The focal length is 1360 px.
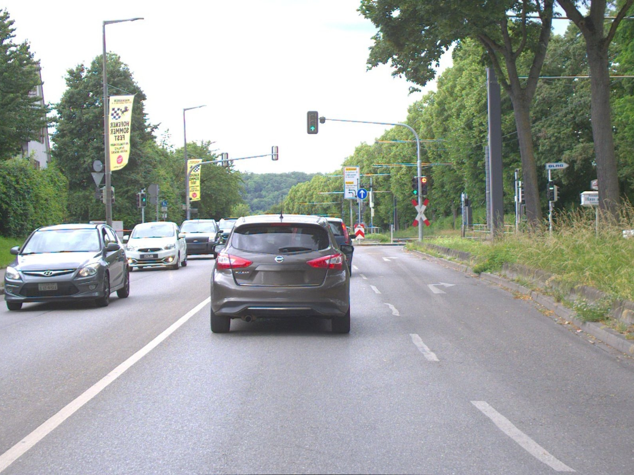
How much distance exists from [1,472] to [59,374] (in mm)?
5166

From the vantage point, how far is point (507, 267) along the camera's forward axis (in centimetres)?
3381

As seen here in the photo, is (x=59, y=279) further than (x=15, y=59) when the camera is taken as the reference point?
No

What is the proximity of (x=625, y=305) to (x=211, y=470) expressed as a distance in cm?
1103

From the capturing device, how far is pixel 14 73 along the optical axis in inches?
2250

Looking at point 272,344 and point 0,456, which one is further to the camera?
point 272,344

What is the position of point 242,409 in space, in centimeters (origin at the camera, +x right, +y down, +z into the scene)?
(-58, 132, 1049)

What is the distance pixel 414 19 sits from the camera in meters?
29.4

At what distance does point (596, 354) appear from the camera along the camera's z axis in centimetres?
1497

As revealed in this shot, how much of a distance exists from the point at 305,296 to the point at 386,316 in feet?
14.3

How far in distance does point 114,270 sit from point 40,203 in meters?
29.0

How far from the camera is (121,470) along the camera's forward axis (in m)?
8.05

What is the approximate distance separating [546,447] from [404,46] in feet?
70.0

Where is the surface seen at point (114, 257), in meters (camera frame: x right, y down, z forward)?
(-3.66, 0.35, 24.53)

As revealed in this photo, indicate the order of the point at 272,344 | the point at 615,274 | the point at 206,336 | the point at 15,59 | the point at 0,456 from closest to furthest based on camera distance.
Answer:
the point at 0,456 → the point at 272,344 → the point at 206,336 → the point at 615,274 → the point at 15,59

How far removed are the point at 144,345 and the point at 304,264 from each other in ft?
7.05

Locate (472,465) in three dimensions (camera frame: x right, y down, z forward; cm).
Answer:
(95, 138, 828)

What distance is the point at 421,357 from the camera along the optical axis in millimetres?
14455

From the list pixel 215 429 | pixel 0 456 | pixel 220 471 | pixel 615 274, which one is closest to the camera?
pixel 220 471

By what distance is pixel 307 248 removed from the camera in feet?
54.0

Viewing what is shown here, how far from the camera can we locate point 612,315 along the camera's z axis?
17.7 meters

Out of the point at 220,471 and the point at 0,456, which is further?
the point at 0,456

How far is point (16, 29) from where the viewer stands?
5733 cm
